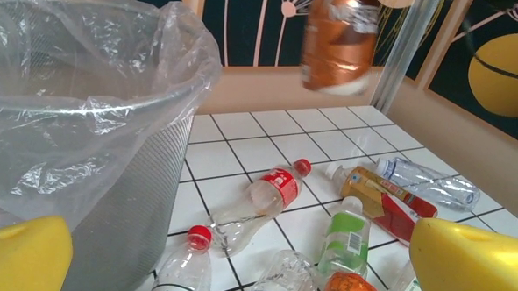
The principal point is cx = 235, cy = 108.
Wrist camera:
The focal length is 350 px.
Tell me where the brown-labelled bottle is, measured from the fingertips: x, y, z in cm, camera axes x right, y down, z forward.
8.3, -9.8, 18.1

